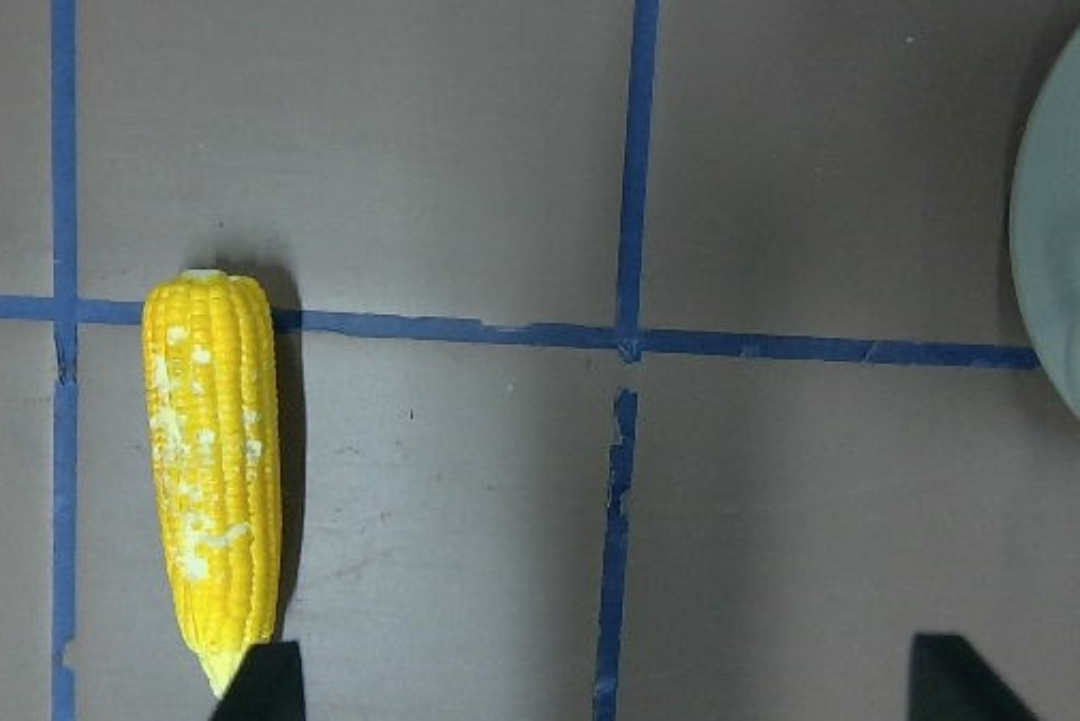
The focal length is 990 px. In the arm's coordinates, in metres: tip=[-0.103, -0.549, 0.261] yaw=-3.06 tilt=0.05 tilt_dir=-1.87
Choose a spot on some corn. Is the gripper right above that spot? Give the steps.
Corn: at (212, 473)
Spot straight below the gripper: (543, 397)
Error right in the image: about -0.130 m
Error up in the image: about -0.020 m
Image right, in the arm's axes = (cos(yaw), sin(yaw)) = (cos(-3.06), sin(-3.06)) = (-0.997, -0.082)
Image up, in the arm's axes = (-sin(yaw), cos(yaw)) = (0.082, -0.997)
Move = error right * image right + error up * image up = -0.130 * (-0.997, -0.082) + (-0.020) * (0.082, -0.997) = (0.128, 0.031) m
Goal = tip + move = (-0.103, -0.549) + (0.128, 0.031) = (0.025, -0.518) m
Length of the move = sqrt(0.128^2 + 0.031^2) = 0.132 m
Lined up (within 0.02 m)? 0.132 >= 0.02, so no
